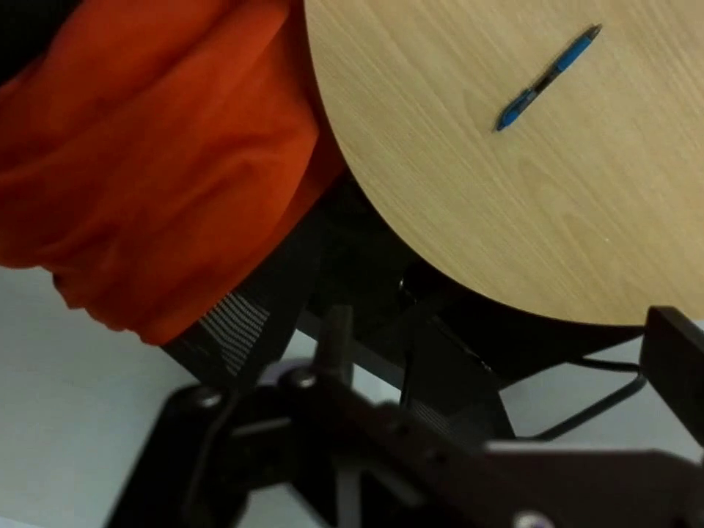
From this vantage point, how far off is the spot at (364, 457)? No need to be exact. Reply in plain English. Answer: 9 cm, roughly.
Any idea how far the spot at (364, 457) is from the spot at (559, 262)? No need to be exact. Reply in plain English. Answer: Estimated: 72 cm.
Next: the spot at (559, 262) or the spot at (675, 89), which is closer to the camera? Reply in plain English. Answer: The spot at (675, 89).
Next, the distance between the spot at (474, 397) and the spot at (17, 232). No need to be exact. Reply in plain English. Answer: Roughly 95 cm.
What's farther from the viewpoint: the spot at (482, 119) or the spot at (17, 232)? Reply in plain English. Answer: The spot at (482, 119), it's more distant.
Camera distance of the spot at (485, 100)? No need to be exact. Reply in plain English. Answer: Close to 57 cm.
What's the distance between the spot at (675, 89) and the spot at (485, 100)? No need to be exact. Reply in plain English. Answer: About 20 cm, straight-line.
